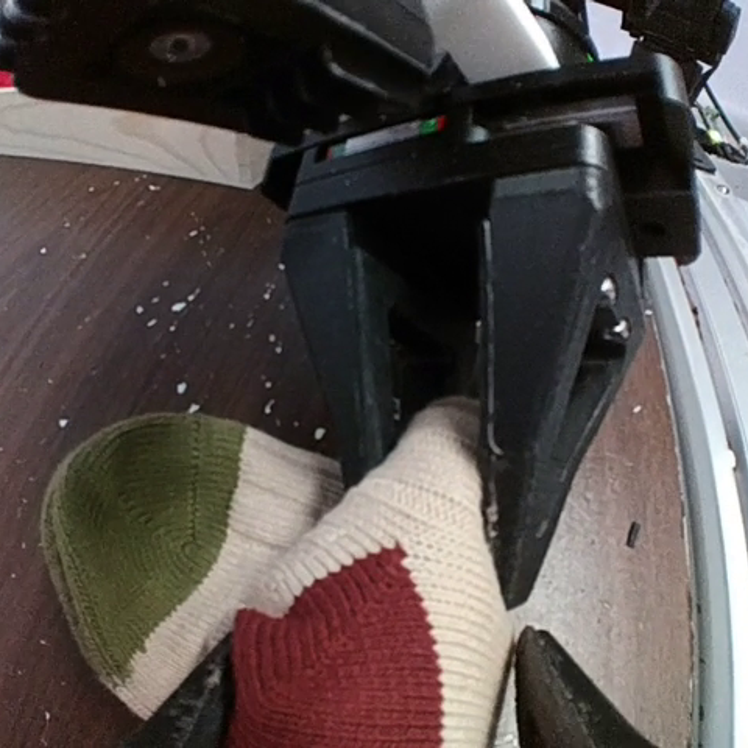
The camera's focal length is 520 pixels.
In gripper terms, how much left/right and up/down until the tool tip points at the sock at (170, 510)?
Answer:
Adjust 0.051 meters left and 0.013 meters up.
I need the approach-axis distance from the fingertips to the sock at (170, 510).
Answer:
About 0.028 meters, forward only.
